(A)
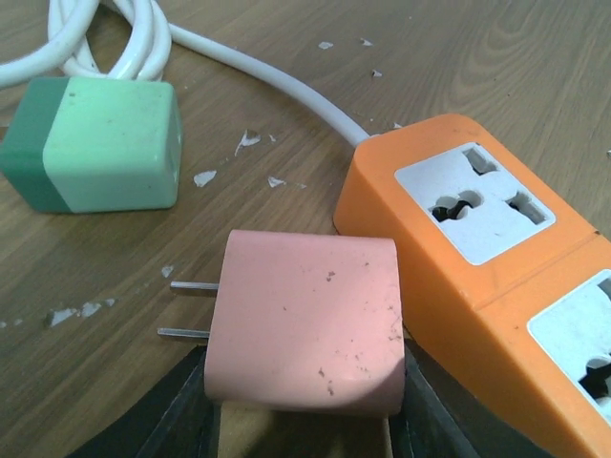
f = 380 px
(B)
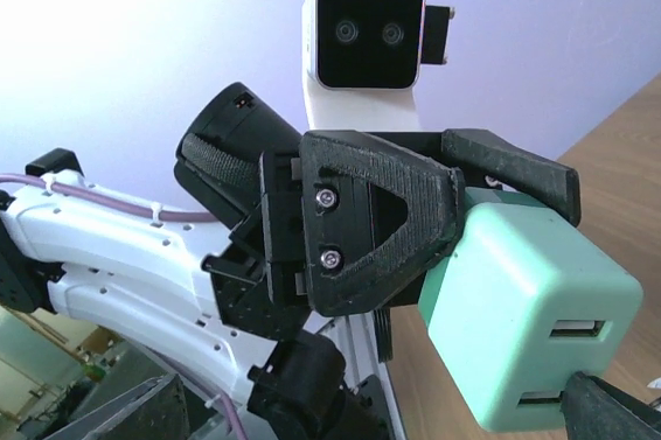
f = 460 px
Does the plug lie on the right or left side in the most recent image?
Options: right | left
right
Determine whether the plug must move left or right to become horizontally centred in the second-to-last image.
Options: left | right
right
